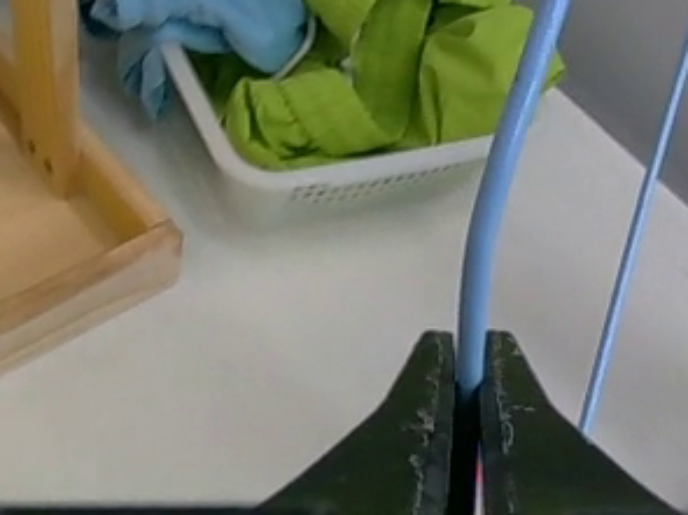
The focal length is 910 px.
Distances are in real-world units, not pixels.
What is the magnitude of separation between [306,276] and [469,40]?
21.7 cm

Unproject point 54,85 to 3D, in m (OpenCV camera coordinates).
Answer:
(-0.178, -0.108, 0.596)

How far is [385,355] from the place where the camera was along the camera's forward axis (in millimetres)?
658

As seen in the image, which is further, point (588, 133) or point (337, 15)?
point (588, 133)

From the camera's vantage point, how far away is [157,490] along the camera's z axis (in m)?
0.572

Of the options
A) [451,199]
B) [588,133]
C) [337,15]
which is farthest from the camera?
[588,133]

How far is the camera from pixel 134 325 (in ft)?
2.083

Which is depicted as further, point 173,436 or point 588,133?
point 588,133

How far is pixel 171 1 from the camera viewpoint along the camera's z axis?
62.7 cm

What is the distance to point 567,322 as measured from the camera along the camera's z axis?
0.708m

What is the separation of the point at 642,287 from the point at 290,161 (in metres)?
0.311

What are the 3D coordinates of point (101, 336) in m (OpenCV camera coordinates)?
(-0.156, 0.052, 0.625)

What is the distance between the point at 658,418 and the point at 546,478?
2.071 ft

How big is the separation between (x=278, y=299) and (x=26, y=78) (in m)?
0.220

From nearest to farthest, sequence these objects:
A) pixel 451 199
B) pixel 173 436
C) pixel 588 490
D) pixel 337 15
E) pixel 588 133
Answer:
pixel 588 490 < pixel 173 436 < pixel 337 15 < pixel 451 199 < pixel 588 133

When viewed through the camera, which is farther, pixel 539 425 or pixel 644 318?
pixel 644 318

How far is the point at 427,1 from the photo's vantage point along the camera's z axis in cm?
74.0

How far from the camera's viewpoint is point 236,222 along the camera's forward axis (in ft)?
2.283

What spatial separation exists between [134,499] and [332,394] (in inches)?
5.61

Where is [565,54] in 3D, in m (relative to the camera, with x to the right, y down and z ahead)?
(0.235, -0.216, 0.944)

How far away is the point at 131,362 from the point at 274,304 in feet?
0.346

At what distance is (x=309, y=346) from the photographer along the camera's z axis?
2.133ft

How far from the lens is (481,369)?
0.125 metres
